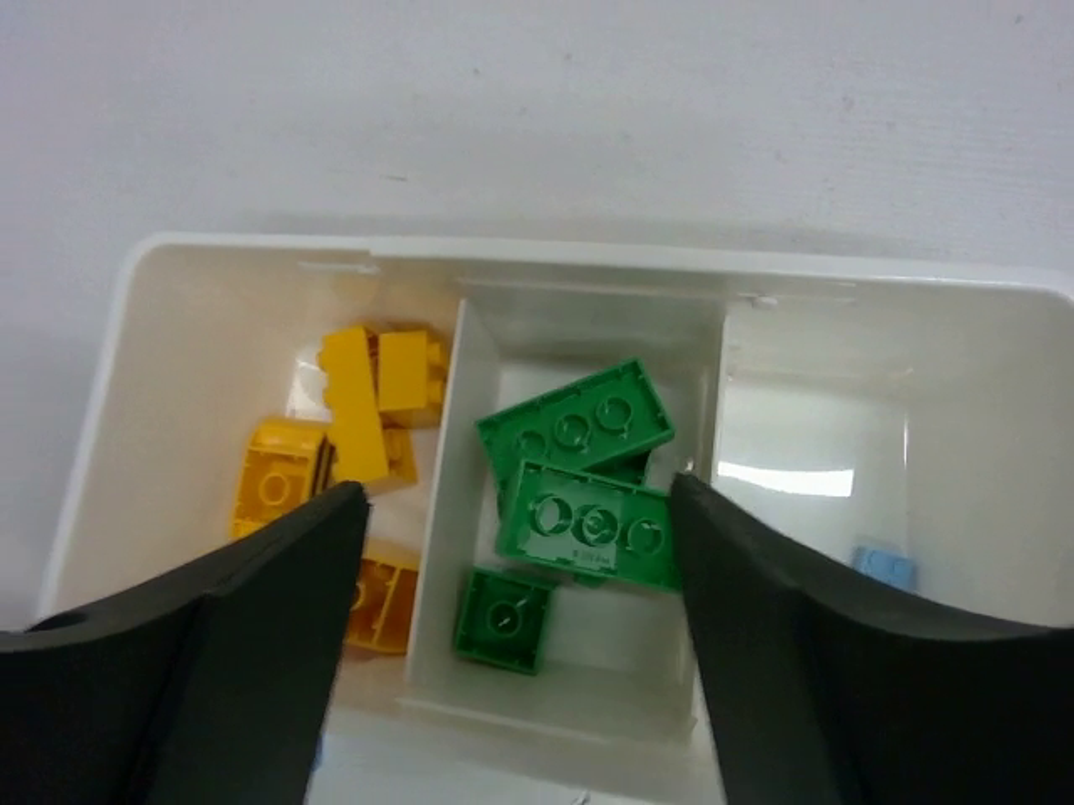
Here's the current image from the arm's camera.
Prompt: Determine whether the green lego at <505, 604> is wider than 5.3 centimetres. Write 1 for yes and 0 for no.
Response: 0

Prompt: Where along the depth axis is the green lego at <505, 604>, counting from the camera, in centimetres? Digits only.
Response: 24.2

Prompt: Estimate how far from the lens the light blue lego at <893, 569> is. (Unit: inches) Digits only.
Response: 9.1

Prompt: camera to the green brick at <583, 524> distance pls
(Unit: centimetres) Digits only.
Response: 21.9

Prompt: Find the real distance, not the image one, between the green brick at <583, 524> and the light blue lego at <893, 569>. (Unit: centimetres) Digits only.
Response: 11.3

